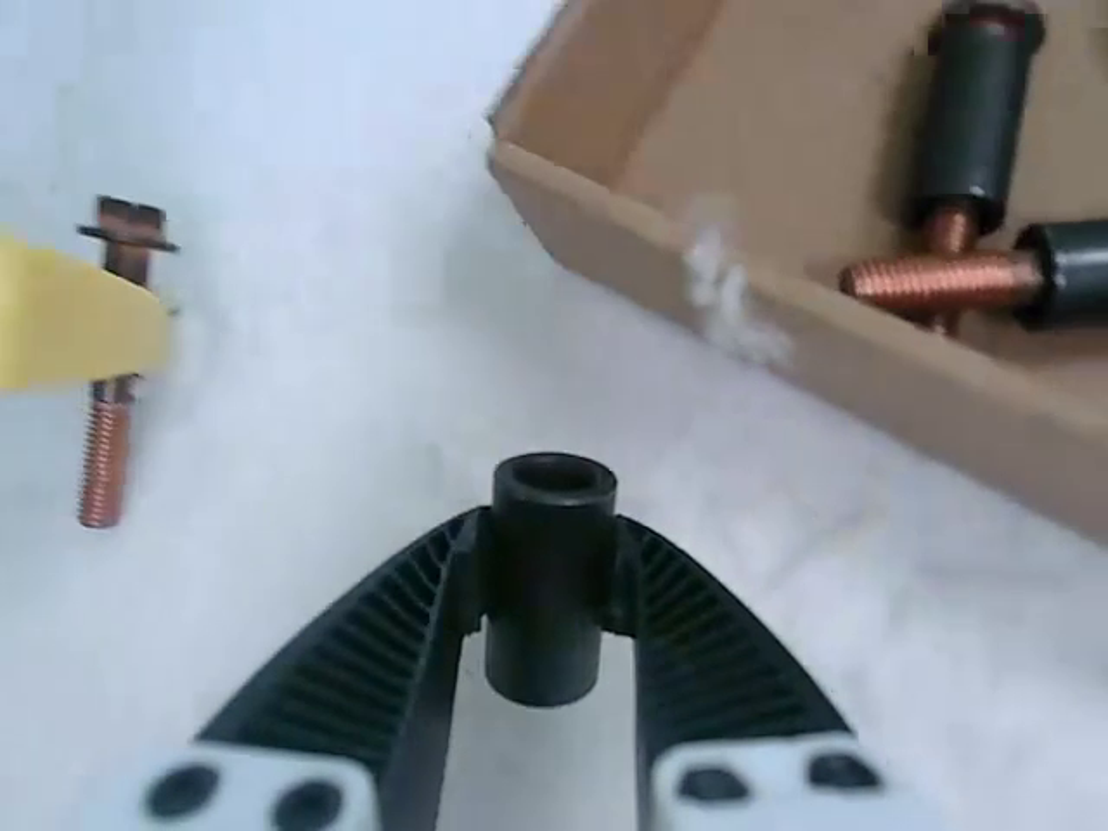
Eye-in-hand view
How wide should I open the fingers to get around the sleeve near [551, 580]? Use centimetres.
1.8
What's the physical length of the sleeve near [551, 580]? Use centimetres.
4.0
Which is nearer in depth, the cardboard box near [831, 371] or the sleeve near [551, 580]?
sleeve
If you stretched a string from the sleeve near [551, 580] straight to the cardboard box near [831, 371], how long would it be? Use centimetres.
6.2
